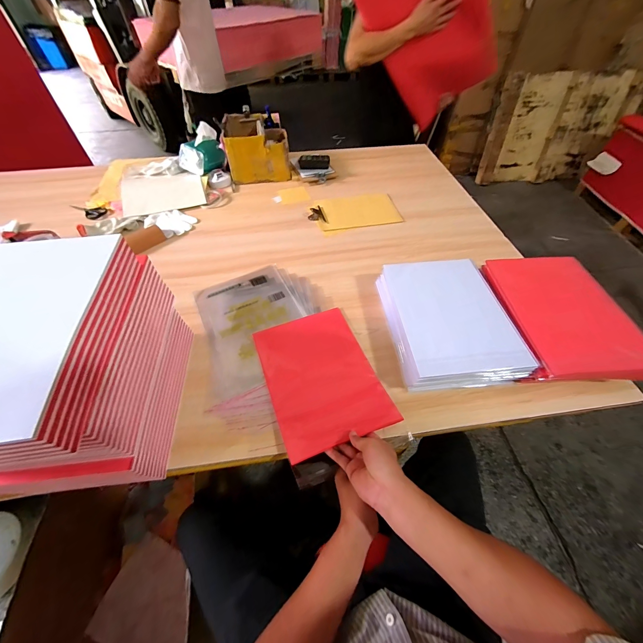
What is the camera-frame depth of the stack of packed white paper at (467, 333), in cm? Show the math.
Opposite edges: (383, 266), (539, 366)
Actual size parallel to the image plane ≈ 39.2 cm
Apparent size = √((539 − 383)² + (366 − 266)²) = 185 px
Focal length ≈ 290 px
Depth = focal length × actual size / apparent size = 290 × 39.2 / 185 = 61.4 cm
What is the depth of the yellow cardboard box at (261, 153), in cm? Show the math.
Opposite edges: (255, 113), (255, 183)
Actual size parallel to the image plane ≈ 26.1 cm
Apparent size = 183 − 113 = 70 px
Depth = focal length × actual size / apparent size = 290 × 26.1 / 70 = 108.1 cm
